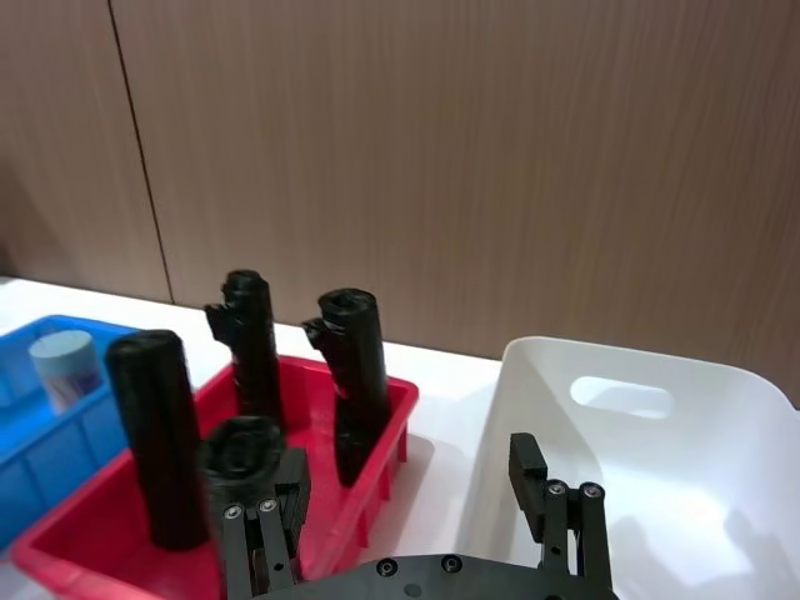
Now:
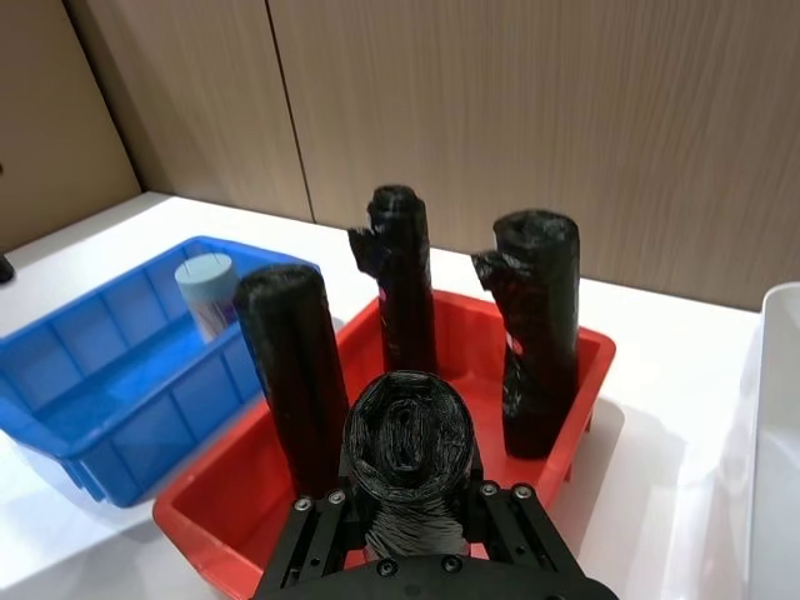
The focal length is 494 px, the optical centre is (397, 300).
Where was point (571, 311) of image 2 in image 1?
[378, 362]
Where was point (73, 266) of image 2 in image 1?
out of view
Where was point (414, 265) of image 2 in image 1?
[261, 333]
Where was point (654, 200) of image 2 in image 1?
[453, 282]
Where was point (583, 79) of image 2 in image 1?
[395, 192]
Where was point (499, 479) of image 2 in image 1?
[333, 505]
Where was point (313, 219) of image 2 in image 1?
[171, 300]
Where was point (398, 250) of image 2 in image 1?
[247, 321]
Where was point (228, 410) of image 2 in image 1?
[82, 476]
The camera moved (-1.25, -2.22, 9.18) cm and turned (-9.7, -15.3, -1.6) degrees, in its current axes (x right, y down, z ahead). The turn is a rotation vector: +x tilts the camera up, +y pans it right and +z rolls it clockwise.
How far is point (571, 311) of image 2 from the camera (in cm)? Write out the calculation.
Match in image 1: (378, 362)
Lens distortion: small
Without the rotation = (378, 362) rotated by (9.7, 15.3, 1.6) degrees = (511, 279)
Shift in x = 511 − 571 = -60 px
Pixels from centre = 511 − 397 = 114 px
Depth = (focal length × move right − pixels from centre × move ahead) / shift = (494 × (-1.25) − 114 × 9.18) / (-60) = (-617.5 − 1046.52) / (-60) = -1664.02 / (-60) = 27.7 cm
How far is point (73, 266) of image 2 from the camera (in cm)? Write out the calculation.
Match in image 1: out of view, so can't triangulate
Estimated depth ≈ 64.1 cm
